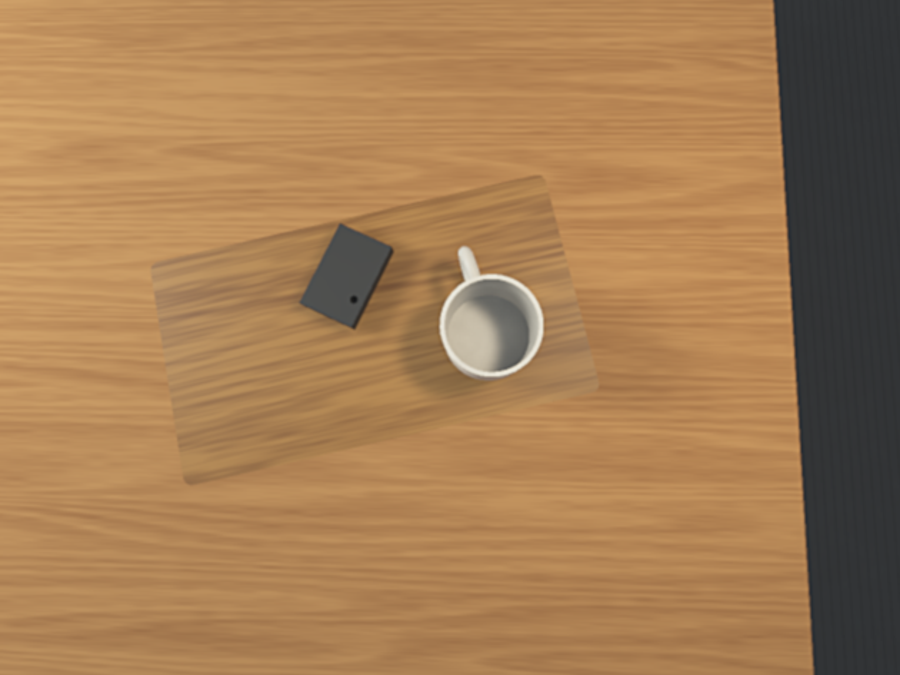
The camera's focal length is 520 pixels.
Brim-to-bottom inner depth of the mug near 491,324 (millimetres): 62
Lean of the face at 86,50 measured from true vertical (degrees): 90
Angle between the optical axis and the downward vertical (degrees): 8
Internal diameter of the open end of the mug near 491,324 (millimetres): 72
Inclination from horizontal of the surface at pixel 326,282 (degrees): 0
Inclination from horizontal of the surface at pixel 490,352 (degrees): 0
